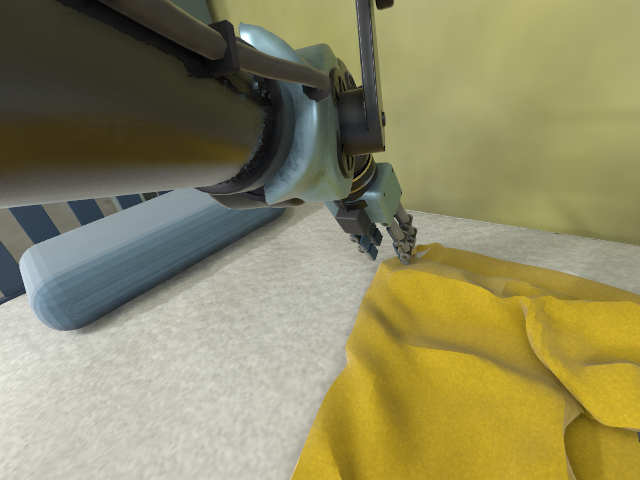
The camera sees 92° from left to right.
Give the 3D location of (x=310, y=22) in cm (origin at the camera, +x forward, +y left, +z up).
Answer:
(80.7, 2.5, 57.1)

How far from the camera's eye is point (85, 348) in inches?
19.82

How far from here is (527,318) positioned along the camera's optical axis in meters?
0.338

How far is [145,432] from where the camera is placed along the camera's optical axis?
0.353 m

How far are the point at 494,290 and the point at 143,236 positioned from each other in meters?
0.605

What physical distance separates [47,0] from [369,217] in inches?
13.76

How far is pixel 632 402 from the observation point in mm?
248

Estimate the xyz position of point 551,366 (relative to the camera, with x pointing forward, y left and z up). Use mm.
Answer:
(295, -222, -121)

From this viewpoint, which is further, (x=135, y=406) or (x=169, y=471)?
(x=135, y=406)

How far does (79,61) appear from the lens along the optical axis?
51mm

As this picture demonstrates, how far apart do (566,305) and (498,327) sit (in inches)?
2.80

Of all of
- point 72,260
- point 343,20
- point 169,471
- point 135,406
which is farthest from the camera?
point 343,20

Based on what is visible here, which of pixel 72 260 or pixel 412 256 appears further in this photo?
pixel 72 260

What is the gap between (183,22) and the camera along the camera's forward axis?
2.63 inches

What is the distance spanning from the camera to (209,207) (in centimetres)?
68.4

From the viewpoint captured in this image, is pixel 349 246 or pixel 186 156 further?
pixel 349 246

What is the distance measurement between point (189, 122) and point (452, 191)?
756 millimetres

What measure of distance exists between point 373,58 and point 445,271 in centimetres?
32.5

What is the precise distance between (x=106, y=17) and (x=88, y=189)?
0.034 meters

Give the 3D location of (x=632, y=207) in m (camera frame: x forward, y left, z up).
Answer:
(0.524, -0.532, 0.055)

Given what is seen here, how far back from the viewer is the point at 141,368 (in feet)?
1.443

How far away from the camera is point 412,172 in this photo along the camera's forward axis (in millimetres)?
797

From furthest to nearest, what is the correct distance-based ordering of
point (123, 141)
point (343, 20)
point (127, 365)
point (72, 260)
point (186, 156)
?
point (343, 20) > point (72, 260) > point (127, 365) > point (186, 156) > point (123, 141)
